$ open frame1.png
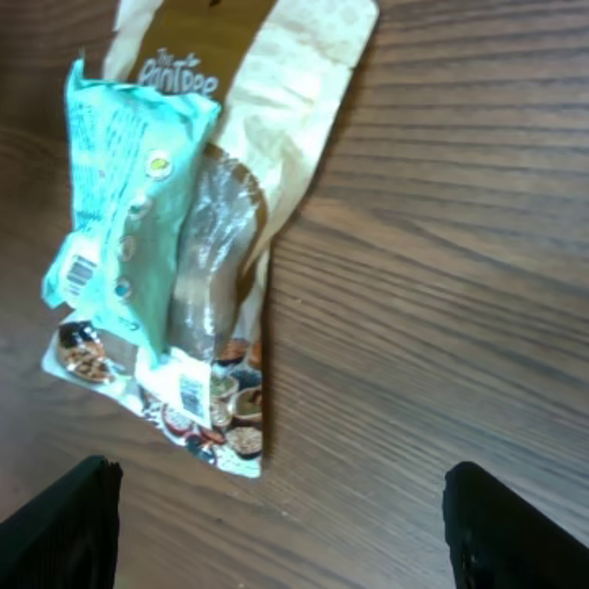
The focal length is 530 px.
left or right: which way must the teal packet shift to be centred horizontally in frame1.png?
right

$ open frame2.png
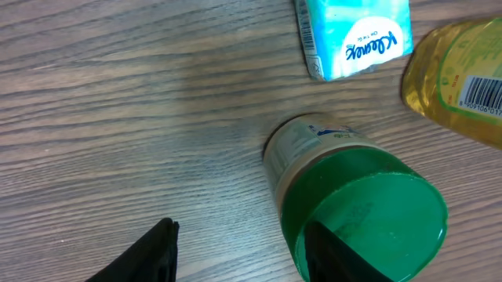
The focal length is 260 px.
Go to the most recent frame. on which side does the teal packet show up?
right

